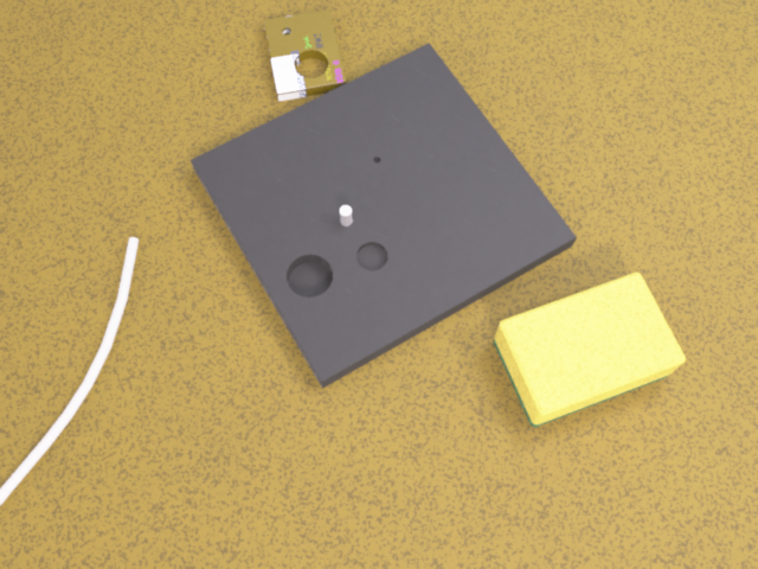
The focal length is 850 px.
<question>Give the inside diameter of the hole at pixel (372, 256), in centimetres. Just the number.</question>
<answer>2.1</answer>
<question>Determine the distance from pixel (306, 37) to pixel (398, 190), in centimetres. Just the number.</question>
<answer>15.2</answer>
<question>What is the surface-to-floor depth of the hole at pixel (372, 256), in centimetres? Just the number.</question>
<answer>0.6</answer>
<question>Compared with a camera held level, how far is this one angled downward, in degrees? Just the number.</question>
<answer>67</answer>
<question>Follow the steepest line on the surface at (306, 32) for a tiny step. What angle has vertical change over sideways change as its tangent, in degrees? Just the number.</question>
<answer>0</answer>
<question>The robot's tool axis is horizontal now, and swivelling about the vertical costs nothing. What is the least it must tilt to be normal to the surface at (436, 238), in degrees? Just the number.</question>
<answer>90</answer>
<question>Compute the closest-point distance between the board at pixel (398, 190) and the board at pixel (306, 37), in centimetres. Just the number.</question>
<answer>0.4</answer>
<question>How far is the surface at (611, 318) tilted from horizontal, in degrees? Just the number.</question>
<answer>0</answer>
